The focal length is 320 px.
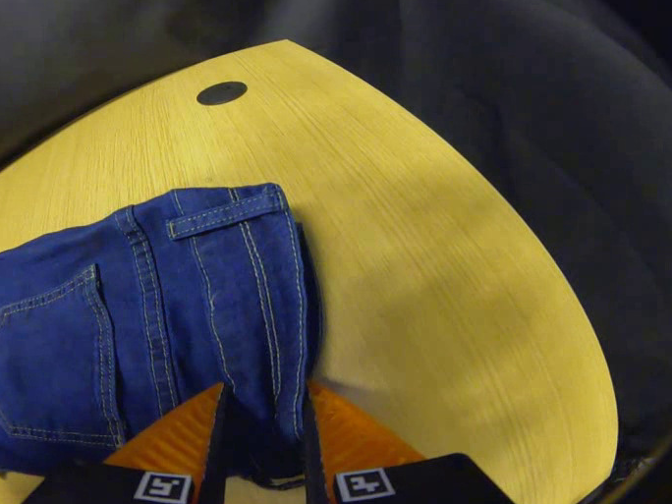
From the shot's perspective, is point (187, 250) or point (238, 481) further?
point (187, 250)

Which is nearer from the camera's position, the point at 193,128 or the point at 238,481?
the point at 238,481

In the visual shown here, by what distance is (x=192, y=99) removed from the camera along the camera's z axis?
0.267 meters

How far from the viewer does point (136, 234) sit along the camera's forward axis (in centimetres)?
14.6

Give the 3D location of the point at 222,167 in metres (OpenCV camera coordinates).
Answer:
(-0.079, -0.070, 0.208)

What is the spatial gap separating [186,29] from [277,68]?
0.468ft

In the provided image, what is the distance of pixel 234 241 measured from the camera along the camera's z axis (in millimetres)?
149

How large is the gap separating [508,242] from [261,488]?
197 millimetres

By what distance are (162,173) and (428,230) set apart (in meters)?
0.195

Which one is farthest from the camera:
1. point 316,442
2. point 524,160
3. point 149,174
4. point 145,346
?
point 524,160

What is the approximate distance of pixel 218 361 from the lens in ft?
0.415

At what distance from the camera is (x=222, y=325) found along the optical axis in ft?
0.434

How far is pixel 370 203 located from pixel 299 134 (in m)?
0.091

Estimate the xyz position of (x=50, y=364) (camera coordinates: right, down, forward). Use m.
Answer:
(-0.153, 0.072, 0.109)

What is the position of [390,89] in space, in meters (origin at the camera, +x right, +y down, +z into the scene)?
(0.121, -0.344, 0.521)

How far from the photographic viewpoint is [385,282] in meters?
0.157

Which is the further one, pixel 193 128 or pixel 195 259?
pixel 193 128

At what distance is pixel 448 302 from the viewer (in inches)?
5.96

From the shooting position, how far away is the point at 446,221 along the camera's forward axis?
174 millimetres

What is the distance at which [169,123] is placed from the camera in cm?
24.5

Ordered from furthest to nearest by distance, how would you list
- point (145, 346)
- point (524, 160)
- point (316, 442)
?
point (524, 160) → point (145, 346) → point (316, 442)

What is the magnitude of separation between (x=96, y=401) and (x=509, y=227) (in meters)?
0.253

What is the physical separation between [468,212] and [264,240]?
0.395 feet
